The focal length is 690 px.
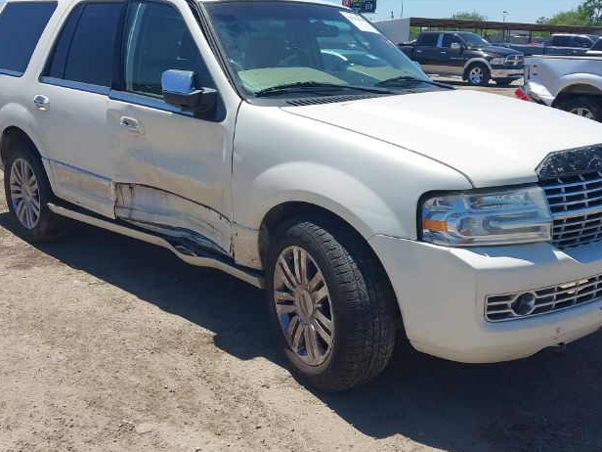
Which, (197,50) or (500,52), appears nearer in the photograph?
(197,50)

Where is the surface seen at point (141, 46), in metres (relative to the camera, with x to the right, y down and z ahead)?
(-1.05, -1.17, 4.48)

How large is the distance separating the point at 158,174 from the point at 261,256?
0.95 metres

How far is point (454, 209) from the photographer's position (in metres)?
2.93

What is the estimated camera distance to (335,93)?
399 cm

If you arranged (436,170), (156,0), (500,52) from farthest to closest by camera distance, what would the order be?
(500,52)
(156,0)
(436,170)

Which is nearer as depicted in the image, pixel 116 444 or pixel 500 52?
pixel 116 444

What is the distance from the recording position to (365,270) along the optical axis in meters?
3.17

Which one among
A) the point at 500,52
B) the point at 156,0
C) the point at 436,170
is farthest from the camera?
the point at 500,52

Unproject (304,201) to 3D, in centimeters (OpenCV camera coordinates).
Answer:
(2, -12, 339)

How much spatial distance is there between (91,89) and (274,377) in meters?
2.42

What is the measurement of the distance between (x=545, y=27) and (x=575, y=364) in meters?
51.1

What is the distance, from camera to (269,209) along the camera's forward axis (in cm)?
361

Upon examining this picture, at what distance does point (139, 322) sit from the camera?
437 cm

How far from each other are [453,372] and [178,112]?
7.04 ft

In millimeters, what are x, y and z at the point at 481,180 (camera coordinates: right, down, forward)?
(763, -193, 2944)

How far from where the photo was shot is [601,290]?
3268mm

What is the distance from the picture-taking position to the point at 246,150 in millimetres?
3664

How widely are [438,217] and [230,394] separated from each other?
143 centimetres

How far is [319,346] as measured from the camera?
11.4 ft

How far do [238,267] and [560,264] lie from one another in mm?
1763

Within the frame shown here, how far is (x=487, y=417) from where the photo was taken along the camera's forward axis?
3.37m

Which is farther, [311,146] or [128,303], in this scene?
[128,303]
